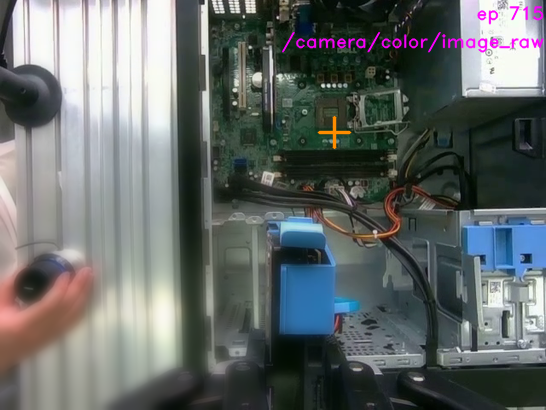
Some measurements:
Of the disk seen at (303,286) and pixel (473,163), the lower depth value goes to the disk seen at (303,286).
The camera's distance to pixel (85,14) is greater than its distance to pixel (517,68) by 15.0 centimetres.
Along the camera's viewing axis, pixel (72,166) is 45.6 centimetres out.
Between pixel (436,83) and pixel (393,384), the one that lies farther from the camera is pixel (436,83).
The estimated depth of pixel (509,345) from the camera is 30.5 centimetres.
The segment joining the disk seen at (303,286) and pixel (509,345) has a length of 29.2 centimetres.
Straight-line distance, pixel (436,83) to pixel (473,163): 15.6 centimetres.
